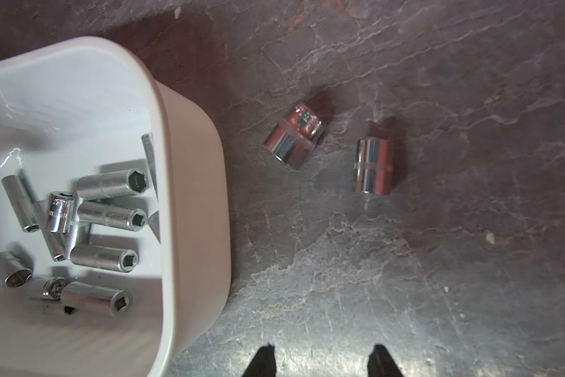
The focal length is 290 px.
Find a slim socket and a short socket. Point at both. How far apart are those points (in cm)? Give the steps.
Slim socket: pixel (20, 199), depth ≈ 23.1 cm
Short socket: pixel (6, 265), depth ≈ 22.9 cm
Difference across the image ≈ 5.0 cm
Depth difference = 23.1 - 22.9 = 0.2 cm
Total distance = √(difference across the image² + depth difference²) = √(5.0² + 0.2²) = 5.0 cm
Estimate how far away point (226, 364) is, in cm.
18.9
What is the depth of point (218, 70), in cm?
18.8
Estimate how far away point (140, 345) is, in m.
0.181
